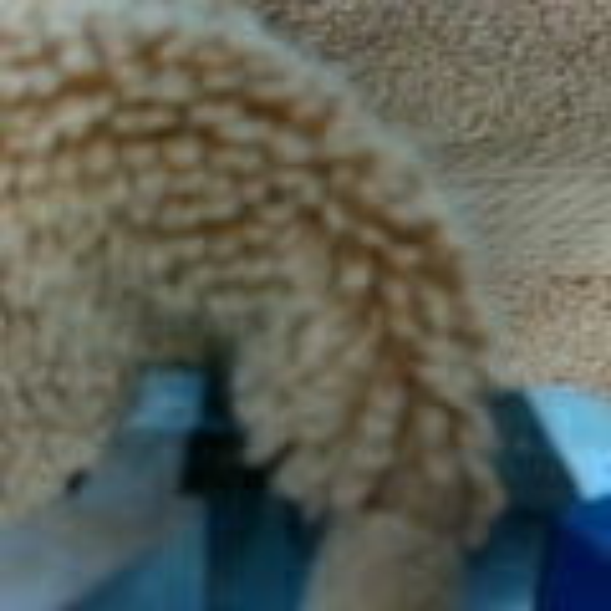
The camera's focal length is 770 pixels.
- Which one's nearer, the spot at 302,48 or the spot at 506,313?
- the spot at 302,48
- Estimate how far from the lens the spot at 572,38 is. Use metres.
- 0.118 m
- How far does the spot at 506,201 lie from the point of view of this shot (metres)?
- 0.136 m
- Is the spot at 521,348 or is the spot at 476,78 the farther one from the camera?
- the spot at 521,348
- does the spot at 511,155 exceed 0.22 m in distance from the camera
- no
